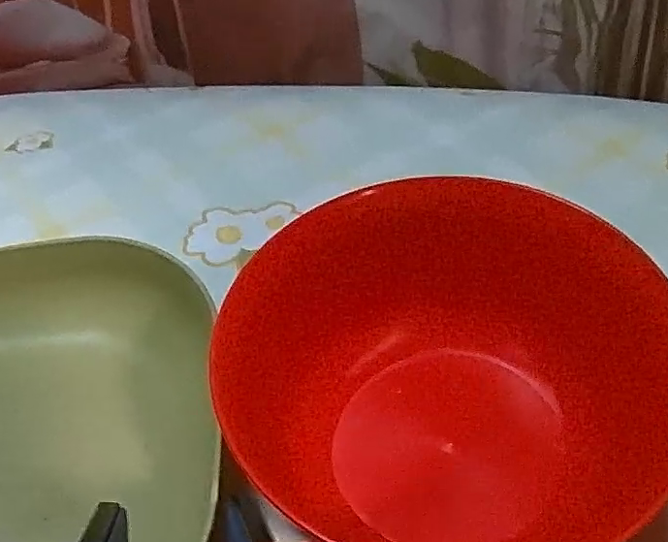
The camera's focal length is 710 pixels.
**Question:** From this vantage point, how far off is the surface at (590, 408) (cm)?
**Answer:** 18.6

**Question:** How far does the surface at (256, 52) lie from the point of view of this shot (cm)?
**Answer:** 43.1

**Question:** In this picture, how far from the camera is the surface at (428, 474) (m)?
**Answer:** 0.191

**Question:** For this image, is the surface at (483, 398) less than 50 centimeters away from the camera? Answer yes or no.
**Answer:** yes

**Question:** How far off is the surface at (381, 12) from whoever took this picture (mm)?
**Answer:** 398

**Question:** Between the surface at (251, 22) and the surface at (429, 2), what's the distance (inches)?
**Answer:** 4.2

